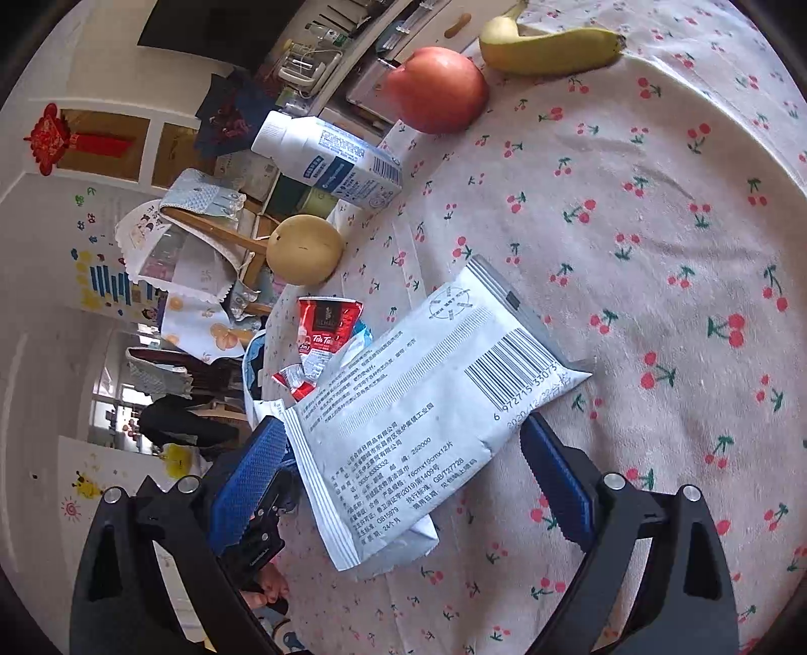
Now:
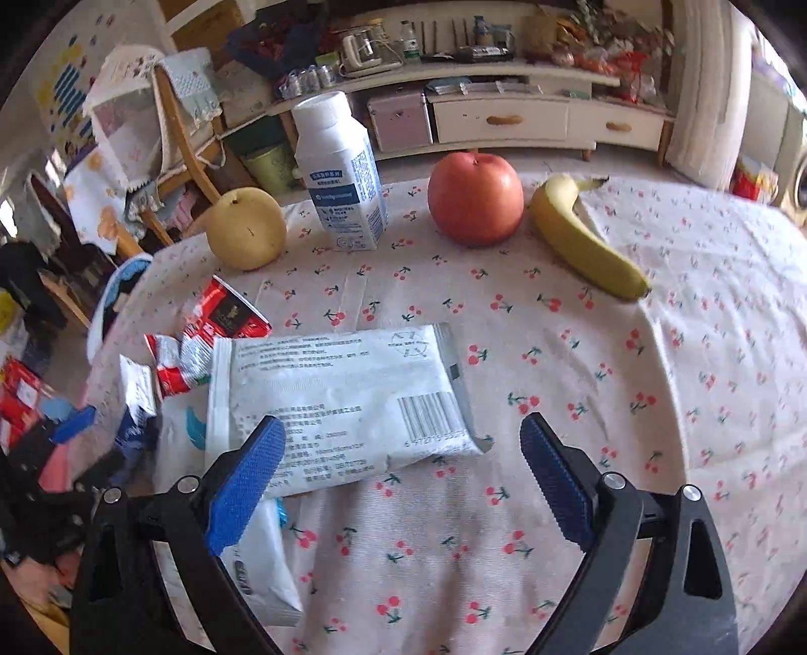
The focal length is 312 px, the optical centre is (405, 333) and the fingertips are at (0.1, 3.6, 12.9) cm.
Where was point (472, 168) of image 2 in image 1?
[405, 75]
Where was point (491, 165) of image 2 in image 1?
[417, 58]
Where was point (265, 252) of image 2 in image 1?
[326, 253]
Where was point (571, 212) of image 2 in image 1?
[518, 37]
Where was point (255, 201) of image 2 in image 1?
[293, 225]
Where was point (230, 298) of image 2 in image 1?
[320, 304]
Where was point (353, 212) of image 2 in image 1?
[358, 175]
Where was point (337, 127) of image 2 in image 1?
[288, 132]
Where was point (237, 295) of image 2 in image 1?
[324, 299]
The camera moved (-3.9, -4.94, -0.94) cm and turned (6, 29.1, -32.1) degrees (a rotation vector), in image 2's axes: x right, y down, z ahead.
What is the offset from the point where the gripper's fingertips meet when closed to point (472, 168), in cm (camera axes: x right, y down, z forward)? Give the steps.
Same point in image 1: (405, 75)
Lens distortion: too large to triangulate
Depth: about 19.9 cm
Right of the camera: about 4.8 cm
Down from the camera: about -12.0 cm
From the fingertips = (right, down, depth) - fingertips = (4.8, -12.0, 19.9) - (0.1, 3.6, 12.9) = (4.7, -15.6, 7.0) cm
Between the fingers? no
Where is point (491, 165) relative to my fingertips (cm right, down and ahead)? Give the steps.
Same point in image 1: (417, 58)
Lens distortion: too large to triangulate
Depth: about 20.0 cm
Right of the camera: about 6.3 cm
Down from the camera: about -12.5 cm
From the fingertips = (right, down, depth) - fingertips = (6.3, -12.5, 20.0) - (0.1, 3.6, 12.9) = (6.2, -16.1, 7.1) cm
Between the fingers? no
